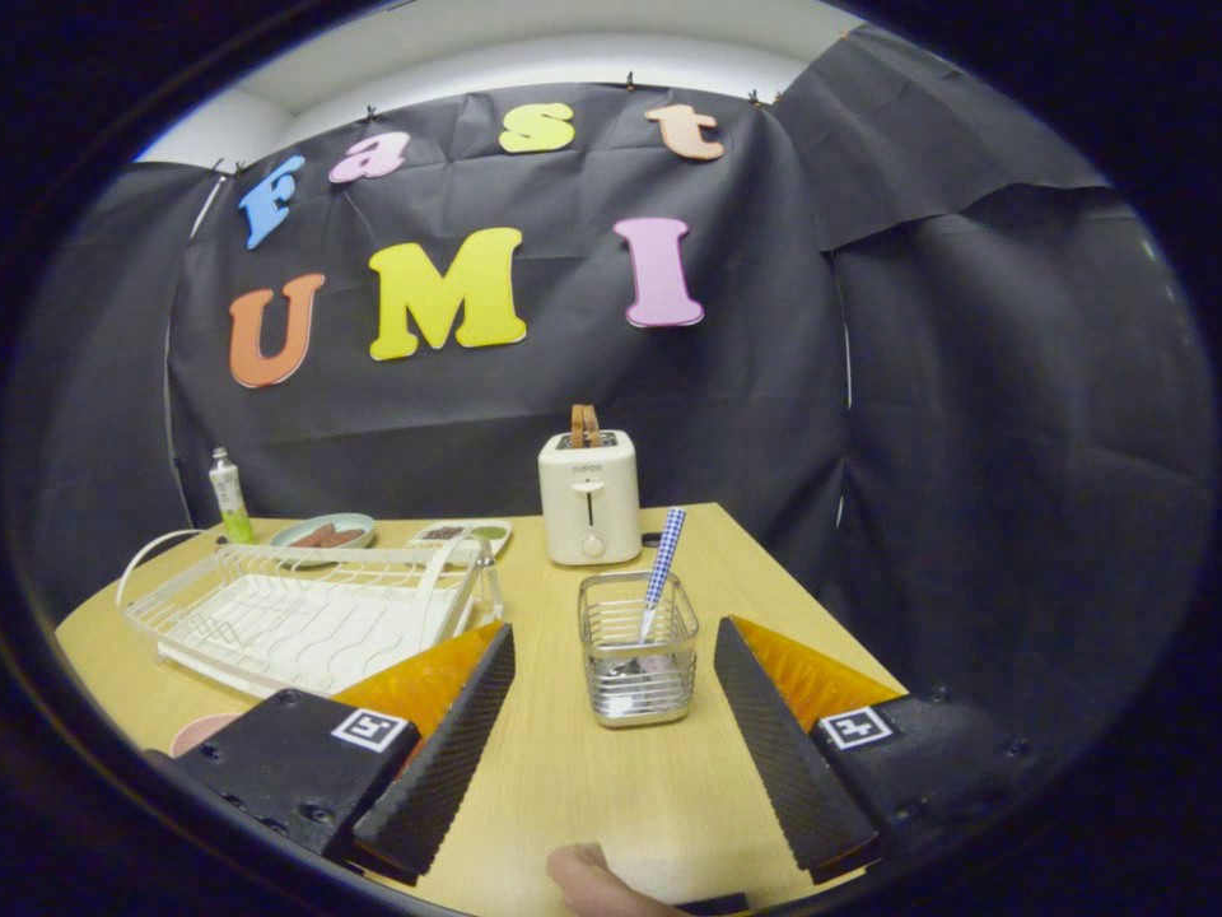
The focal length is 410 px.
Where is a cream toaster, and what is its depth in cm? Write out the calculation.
Location: (586, 469)
Endpoints: (542, 501), (638, 494)
Apparent size = sqrt((638 - 542)^2 + (501 - 494)^2) = 96 px
Real size ≈ 11.9 cm
Distance from the camera = focal length * real size / apparent size = 410 * 11.9 / 96 = 50.8 cm
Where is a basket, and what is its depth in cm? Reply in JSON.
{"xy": [637, 670], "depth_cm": 22.5}
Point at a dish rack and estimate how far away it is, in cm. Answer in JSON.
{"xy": [315, 619], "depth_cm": 31.5}
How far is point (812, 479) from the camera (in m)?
0.871
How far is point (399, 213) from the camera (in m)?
0.665
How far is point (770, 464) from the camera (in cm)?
87.2
